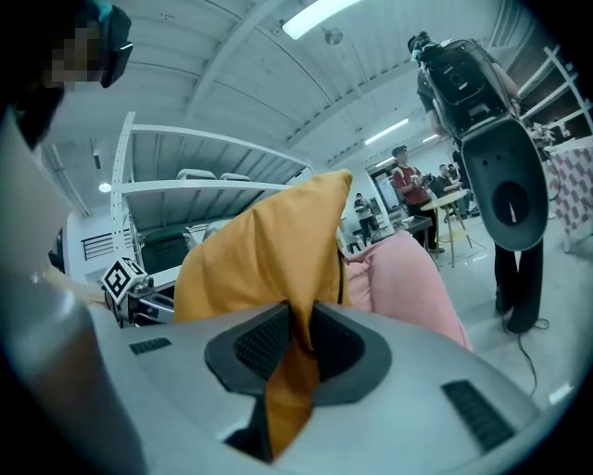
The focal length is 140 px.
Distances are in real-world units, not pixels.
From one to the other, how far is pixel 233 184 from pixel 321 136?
296.7cm

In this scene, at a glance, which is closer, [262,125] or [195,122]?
[195,122]

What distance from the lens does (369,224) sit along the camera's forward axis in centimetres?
413.3

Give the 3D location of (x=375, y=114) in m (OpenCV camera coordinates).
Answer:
(1.726, -2.791, 2.408)

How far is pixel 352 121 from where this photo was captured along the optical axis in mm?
2572

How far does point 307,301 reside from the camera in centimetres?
10.3

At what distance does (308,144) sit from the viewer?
299.1 cm

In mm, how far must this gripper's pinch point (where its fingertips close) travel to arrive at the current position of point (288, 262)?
32

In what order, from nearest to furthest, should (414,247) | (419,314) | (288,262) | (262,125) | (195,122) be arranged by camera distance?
(288,262)
(419,314)
(414,247)
(195,122)
(262,125)

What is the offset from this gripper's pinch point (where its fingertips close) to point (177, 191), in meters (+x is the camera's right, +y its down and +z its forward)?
(-0.668, -0.291, 0.494)

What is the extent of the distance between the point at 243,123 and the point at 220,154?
135.8 centimetres

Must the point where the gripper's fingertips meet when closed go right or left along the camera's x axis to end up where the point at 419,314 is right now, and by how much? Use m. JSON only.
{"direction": "right", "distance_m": 0.192}

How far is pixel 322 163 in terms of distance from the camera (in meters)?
4.30

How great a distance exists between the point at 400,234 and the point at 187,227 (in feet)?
4.57

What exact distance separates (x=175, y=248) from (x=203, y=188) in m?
0.36

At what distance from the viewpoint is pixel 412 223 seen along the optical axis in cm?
118.8

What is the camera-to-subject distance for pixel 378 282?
0.25 meters

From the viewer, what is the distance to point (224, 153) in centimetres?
102.3

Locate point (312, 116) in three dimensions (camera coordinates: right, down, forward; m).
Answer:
(0.217, -2.218, 2.150)

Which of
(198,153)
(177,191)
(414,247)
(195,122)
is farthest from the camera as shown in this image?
(195,122)

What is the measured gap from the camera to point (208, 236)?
806 mm

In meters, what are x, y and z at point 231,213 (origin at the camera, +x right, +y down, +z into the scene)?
(-0.704, -0.216, 1.318)

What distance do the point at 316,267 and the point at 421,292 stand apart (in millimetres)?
209

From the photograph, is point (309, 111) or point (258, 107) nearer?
point (258, 107)

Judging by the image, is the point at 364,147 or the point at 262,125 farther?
the point at 364,147

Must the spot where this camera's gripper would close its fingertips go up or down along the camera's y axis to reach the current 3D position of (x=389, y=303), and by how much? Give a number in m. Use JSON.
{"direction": "down", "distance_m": 0.069}

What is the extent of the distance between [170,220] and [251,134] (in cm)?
207.4
